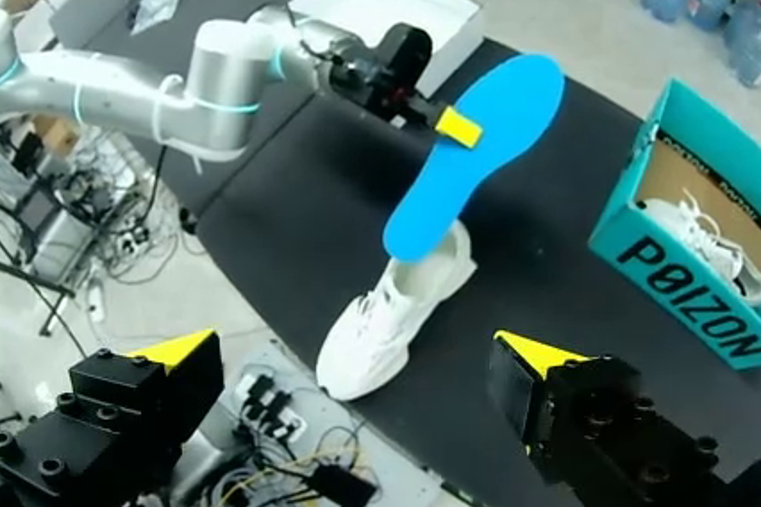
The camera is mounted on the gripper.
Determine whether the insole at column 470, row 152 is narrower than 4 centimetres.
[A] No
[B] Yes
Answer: A
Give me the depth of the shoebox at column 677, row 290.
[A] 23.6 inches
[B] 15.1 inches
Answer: B
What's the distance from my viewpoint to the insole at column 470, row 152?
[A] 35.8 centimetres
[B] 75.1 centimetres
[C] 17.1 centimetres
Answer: A
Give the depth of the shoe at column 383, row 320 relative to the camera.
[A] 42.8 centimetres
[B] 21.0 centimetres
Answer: A
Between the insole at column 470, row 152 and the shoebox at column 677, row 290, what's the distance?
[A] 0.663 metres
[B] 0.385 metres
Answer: B
